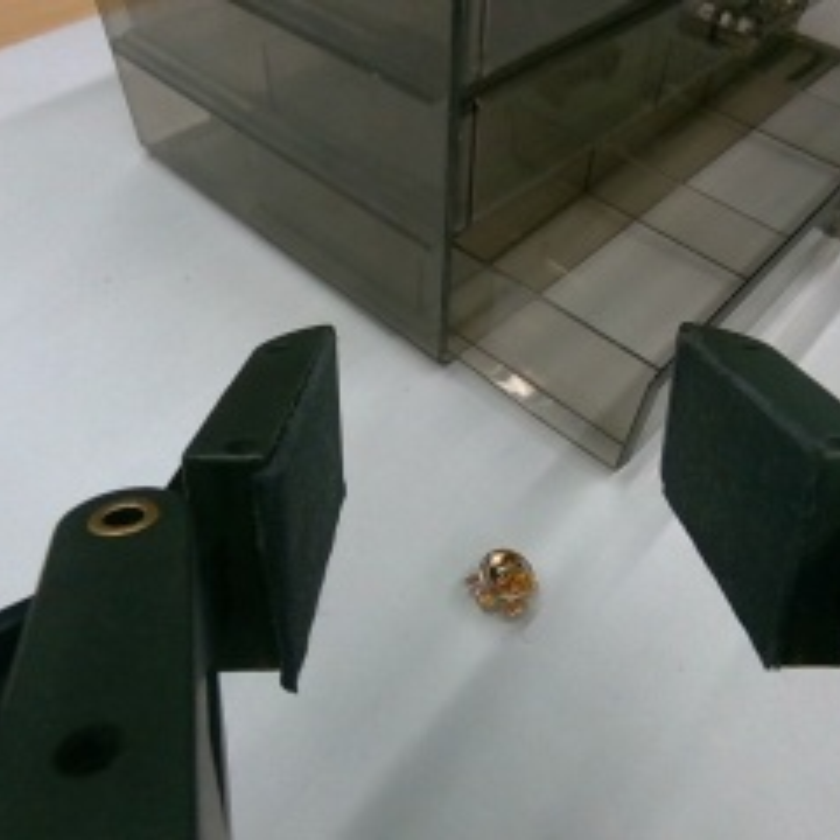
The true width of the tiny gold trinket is 0.5 inches.
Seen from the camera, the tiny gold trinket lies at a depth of 5.8 inches.
